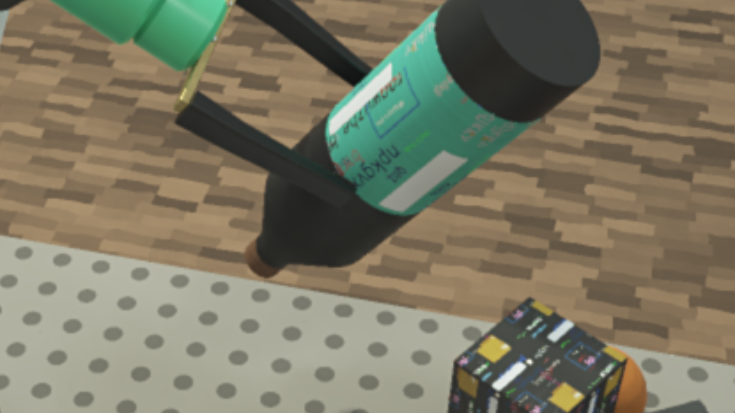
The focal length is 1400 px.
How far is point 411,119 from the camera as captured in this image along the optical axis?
2.712 feet

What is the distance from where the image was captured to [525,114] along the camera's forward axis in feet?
2.64

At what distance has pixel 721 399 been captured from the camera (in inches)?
42.86

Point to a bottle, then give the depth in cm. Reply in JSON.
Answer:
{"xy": [433, 114], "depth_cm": 81.6}

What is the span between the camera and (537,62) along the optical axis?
2.562ft

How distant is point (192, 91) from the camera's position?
32.78 inches

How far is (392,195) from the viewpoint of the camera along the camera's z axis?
2.857ft

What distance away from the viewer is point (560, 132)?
8.527 ft

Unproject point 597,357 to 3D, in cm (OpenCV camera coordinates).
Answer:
(13.5, 8.9, 83.6)

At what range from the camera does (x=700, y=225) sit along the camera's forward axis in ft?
7.96
